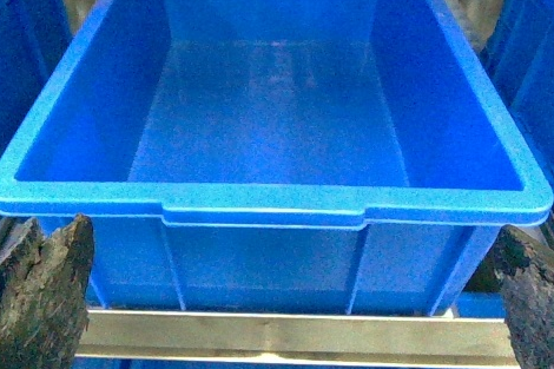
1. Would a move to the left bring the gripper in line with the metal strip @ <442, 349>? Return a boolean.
False
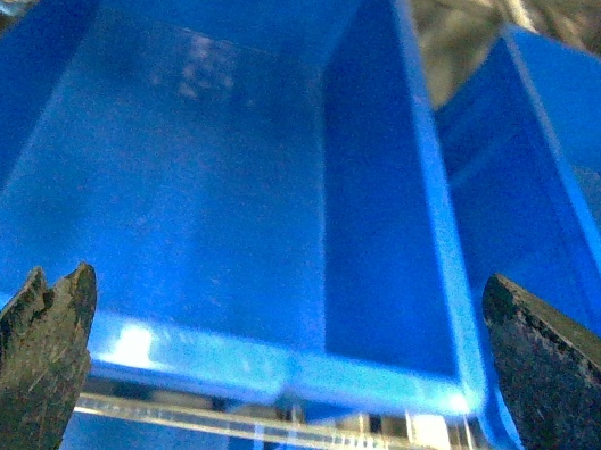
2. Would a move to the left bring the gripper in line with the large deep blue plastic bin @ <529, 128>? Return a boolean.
False
